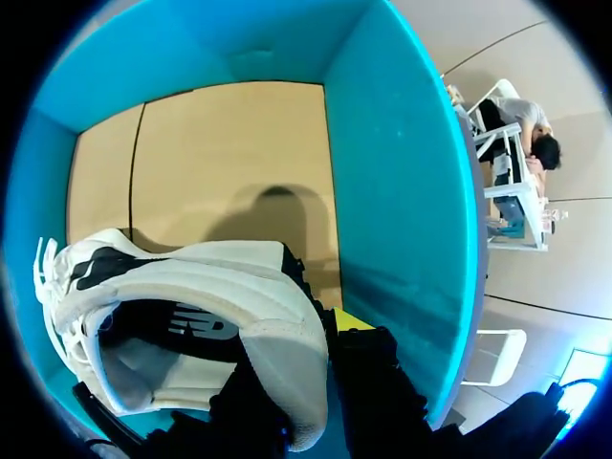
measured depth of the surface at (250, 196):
16.8 cm
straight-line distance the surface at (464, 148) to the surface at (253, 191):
15.9 cm
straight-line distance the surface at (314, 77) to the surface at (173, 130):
15.7 cm
